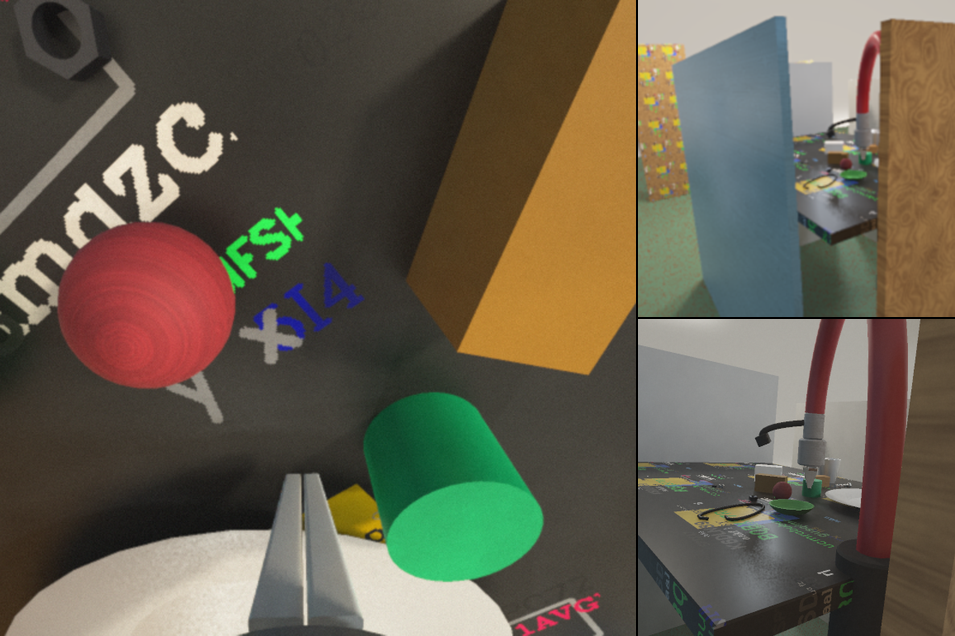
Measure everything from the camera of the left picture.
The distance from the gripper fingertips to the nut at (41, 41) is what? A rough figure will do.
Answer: 14 cm from the fingertips.
